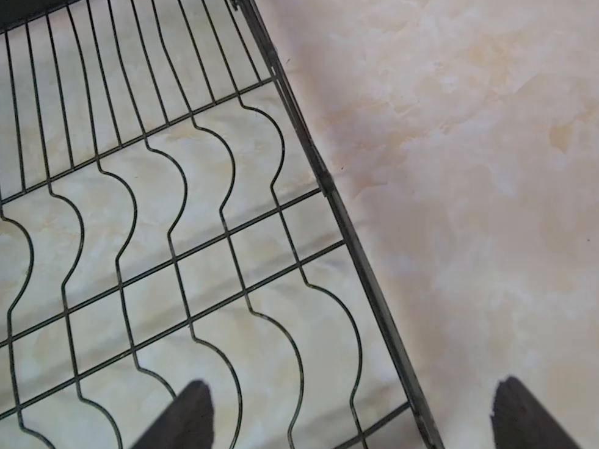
claw tip to the dish rack at (77,225) distance ... 10 inches
